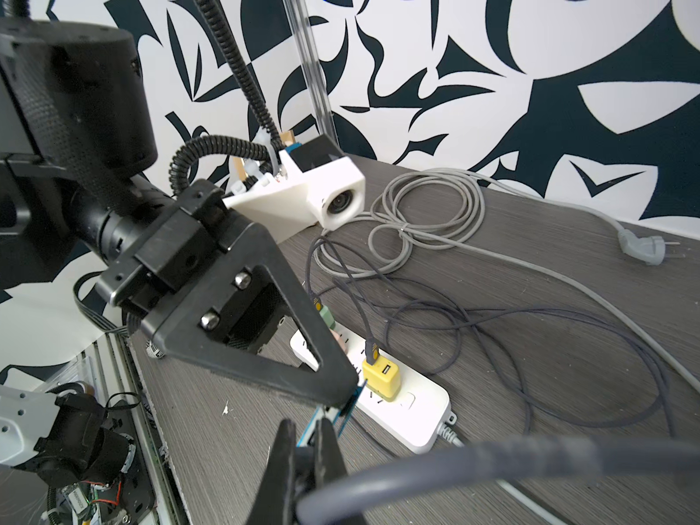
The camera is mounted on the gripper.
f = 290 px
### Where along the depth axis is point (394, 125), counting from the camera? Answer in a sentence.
The distance between the lens and point (394, 125) is 27.6 inches.

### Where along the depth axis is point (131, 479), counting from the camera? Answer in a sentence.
The distance between the lens and point (131, 479) is 14.9 inches.

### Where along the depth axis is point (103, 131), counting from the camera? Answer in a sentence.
The distance between the lens and point (103, 131) is 4.7 inches.

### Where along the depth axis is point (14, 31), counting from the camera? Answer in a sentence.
The distance between the lens and point (14, 31) is 3.7 inches.

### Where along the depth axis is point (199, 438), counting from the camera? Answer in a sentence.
The distance between the lens and point (199, 438) is 16.0 inches.

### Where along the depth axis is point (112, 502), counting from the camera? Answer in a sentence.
The distance between the lens and point (112, 502) is 14.1 inches.

